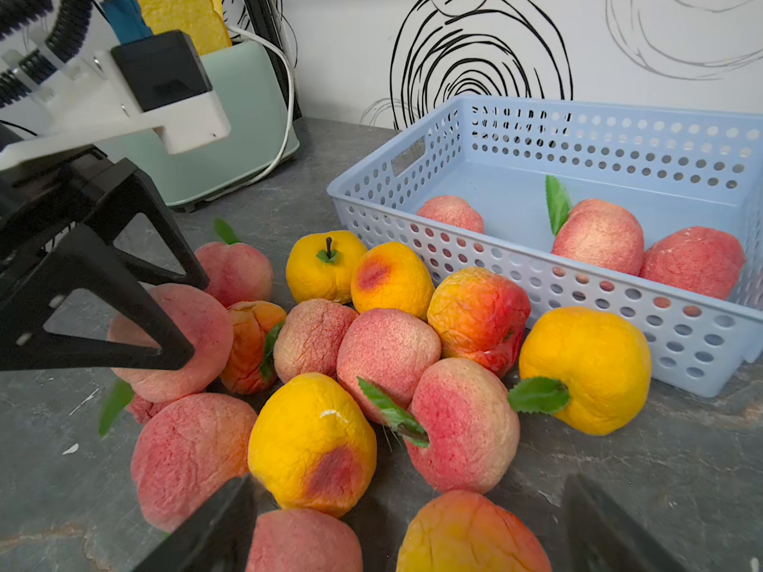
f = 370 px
<question>Which would be closer to the fingertips, the blue basket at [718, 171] or the orange peach at [481, 307]?</question>
<answer>The orange peach.</answer>
<question>How far to the left or right of where the gripper is pointing is the pink peach at [191, 307]? In centimeters, please.</question>
<answer>Left 13.3 cm.</answer>
<question>Distance the end effector must still advance to draw even with the pink peach at [191, 307]? In centimeters, please.</question>
<answer>13.2 cm.</answer>
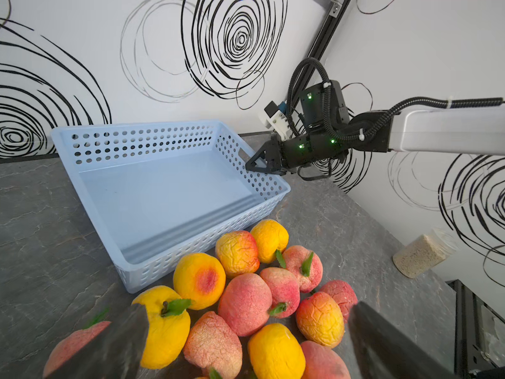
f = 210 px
<question>Which would be closer to the fingertips, the leaf at [174, 308] or the basket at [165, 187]?</question>
<answer>The leaf.</answer>
<question>Distance the end effector must still advance to draw even with the fuzzy pink peach at [246, 300]? In centimeters, please.</question>
<answer>12.2 cm.</answer>
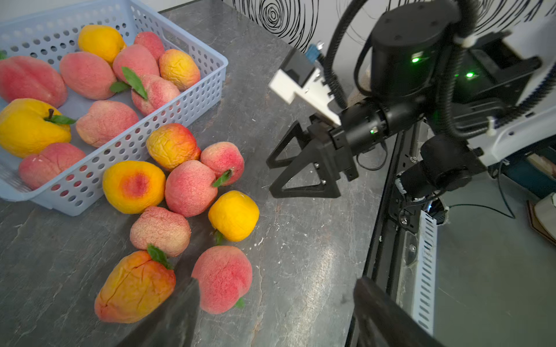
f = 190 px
<question>Distance the end effector must still advance to draw even with the orange peach at [109, 117]? In centimeters, please.</question>
<answer>21.6 cm.</answer>
